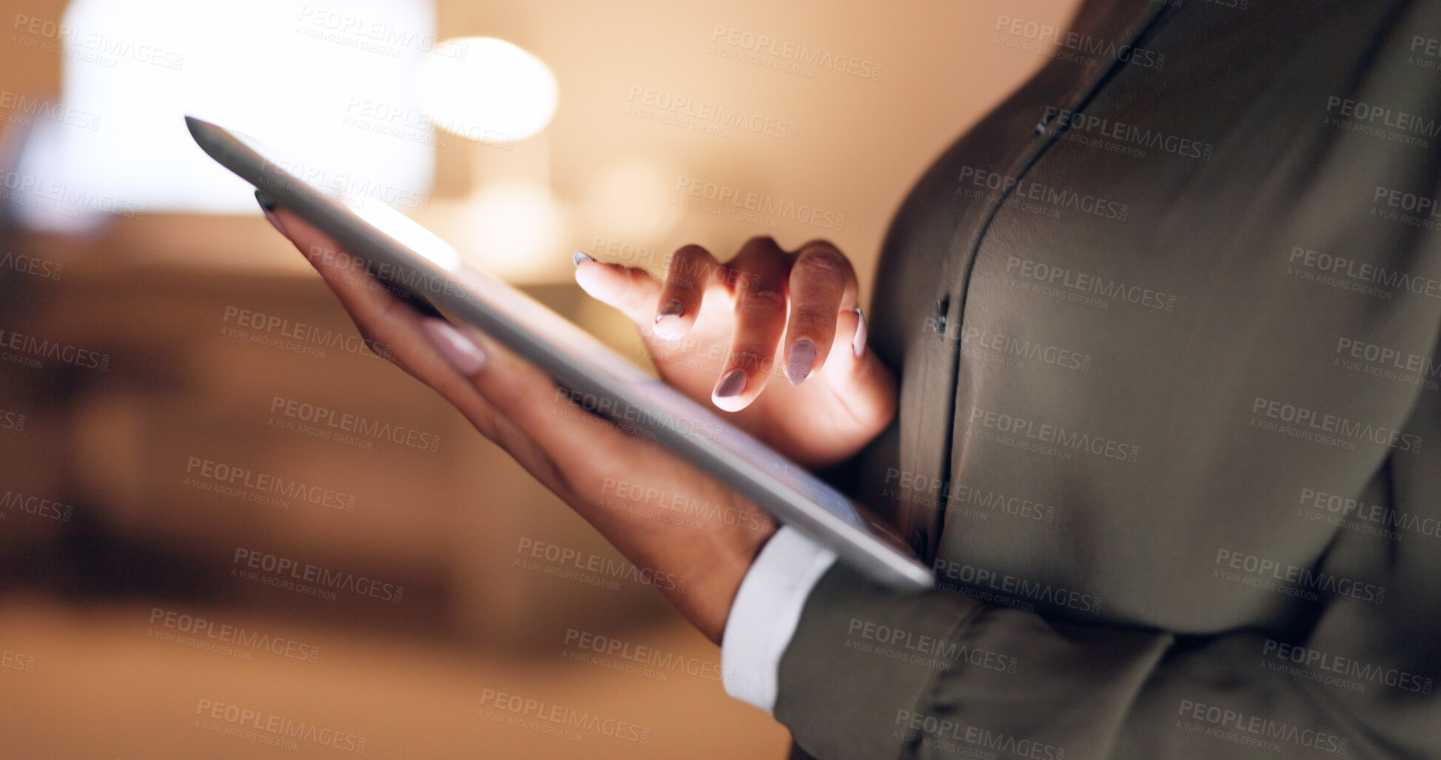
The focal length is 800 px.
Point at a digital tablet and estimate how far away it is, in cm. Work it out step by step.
Pixel: (572, 360)
Edges: (186, 117), (929, 584)
Size in pixels = √((929 − 186)² + (584 − 117)²) = 878 px
True size ≈ 24.3 cm
Distance = focal length × true size ÷ size in pixels = 800 × 24.3 ÷ 878 = 22.1 cm
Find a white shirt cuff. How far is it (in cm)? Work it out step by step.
Pixel: (770, 615)
Edges: (736, 698), (800, 533)
Size in pixels = √((800 − 736)² + (698 − 533)²) = 177 px
True size ≈ 5.4 cm
Distance = focal length × true size ÷ size in pixels = 800 × 5.4 ÷ 177 = 24.4 cm
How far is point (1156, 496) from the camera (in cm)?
22.7
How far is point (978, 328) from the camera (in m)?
0.256
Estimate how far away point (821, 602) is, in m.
0.237
